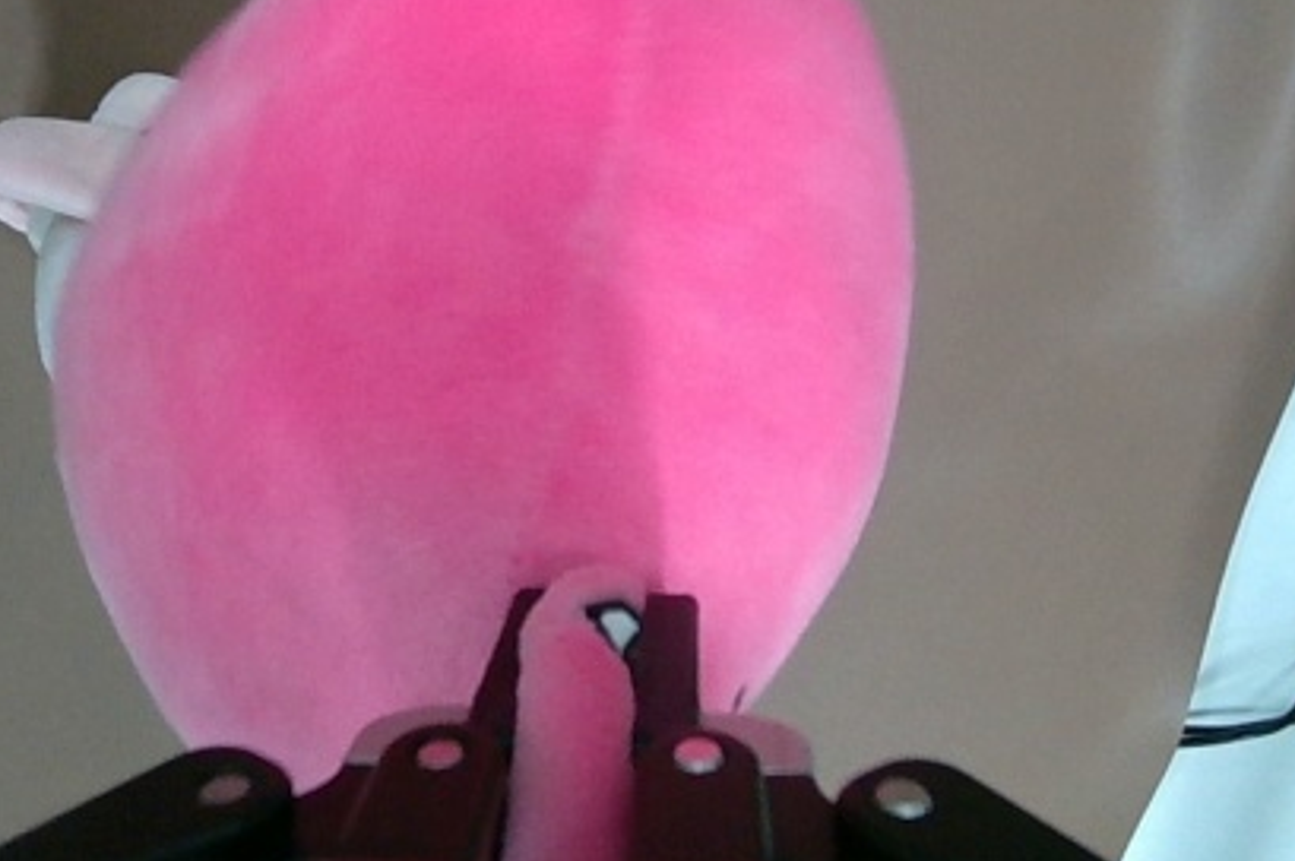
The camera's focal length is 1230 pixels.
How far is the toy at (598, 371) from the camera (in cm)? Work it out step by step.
Real span ≈ 14.6 cm
Edges: (134, 664), (906, 178)
Span in the image = √((906 - 134)² + (664 - 178)²) = 912 px
Distance = focal length · real span / span in the image = 1230 · 14.6 / 912 = 19.7 cm
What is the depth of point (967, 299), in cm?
58.1
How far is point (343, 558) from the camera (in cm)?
17.2
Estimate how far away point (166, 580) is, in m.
0.18
